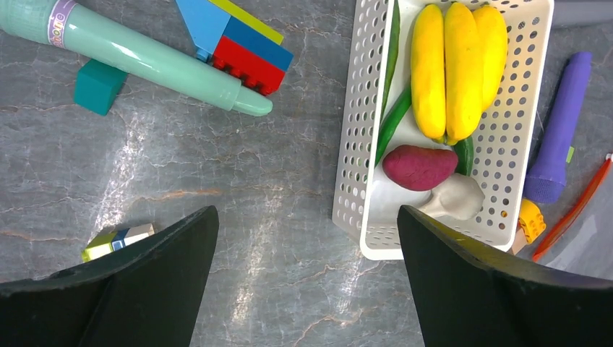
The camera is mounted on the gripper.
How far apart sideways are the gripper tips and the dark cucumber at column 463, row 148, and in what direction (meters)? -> 0.196 meters to the right
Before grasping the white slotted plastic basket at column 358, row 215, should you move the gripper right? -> yes
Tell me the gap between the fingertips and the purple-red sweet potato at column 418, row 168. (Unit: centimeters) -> 22.0 centimeters
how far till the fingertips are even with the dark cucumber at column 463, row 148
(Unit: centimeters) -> 19.5 centimeters
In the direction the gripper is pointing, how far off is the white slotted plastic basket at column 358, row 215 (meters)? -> 0.077 meters
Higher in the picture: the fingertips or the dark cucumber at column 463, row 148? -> the dark cucumber at column 463, row 148
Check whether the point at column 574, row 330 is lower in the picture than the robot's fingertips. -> yes
